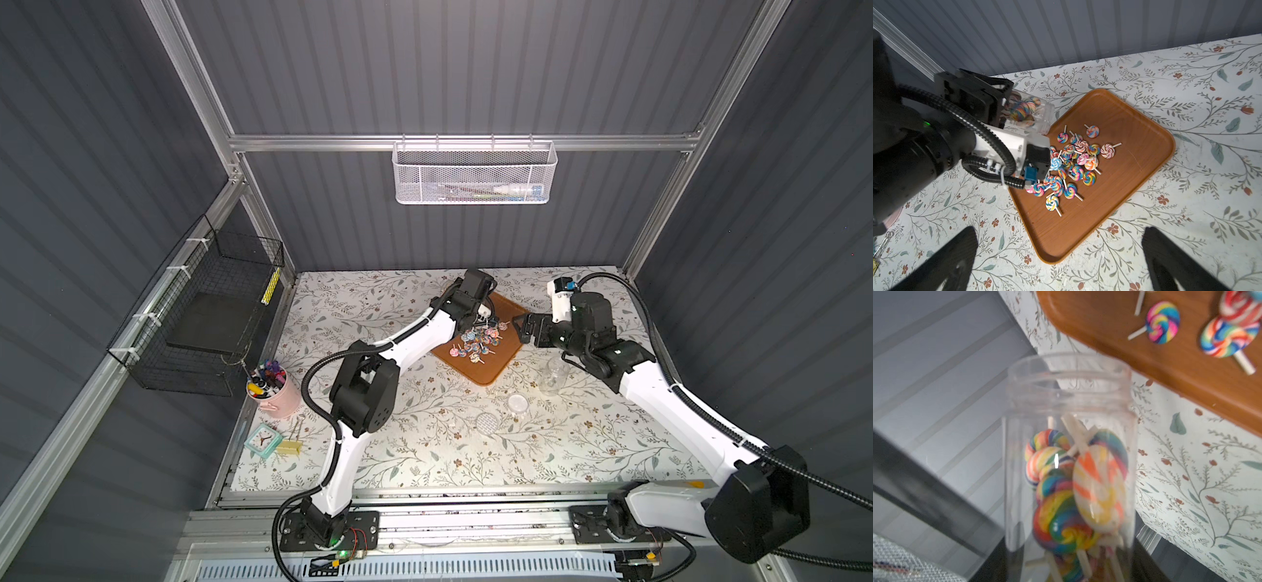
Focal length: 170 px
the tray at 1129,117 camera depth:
352 millimeters
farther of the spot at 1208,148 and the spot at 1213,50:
the spot at 1213,50
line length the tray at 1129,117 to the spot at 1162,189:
140 millimeters
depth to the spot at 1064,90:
456 millimeters
